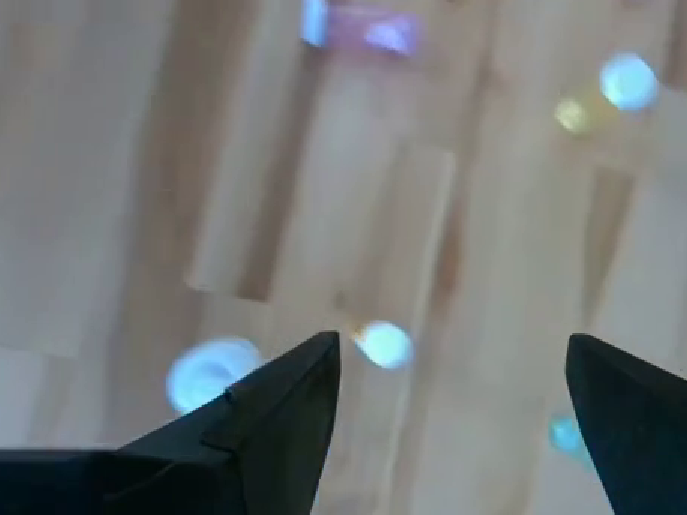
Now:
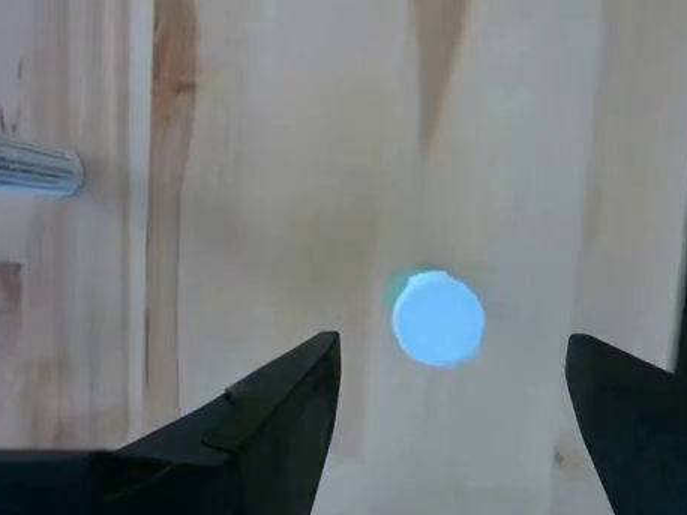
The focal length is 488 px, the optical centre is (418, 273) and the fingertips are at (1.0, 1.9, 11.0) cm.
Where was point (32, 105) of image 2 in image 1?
[357, 285]
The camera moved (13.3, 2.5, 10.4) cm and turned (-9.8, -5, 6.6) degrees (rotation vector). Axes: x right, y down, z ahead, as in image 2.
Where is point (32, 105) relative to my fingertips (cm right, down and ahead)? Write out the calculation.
Same point in image 1: (357, 285)
Lens distortion: small
Corrected for the turn = (357, 285) rotated by (9.8, 5, -6.6) degrees = (396, 206)
Disparity in x = 396 − 32 = 364 px
Pixels from centre = 396 − 418 = -22 px
Depth = (focal length × move right − pixels from centre × move ahead) / disparity = (488 × 13.3 − (-22) × 10.4) / 364 = (6490.4 − (-228.8)) / 364 = 6719.2 / 364 = 18.5 cm
Right of the camera ≈ -14.9 cm
Down from the camera ≈ -6.5 cm
Offset = (right, down, depth) − fingertips = (-14.9, -6.5, 18.5) − (1.0, 1.9, 11.0) = (-15.9, -8.4, 7.5) cm
Between the fingers? no
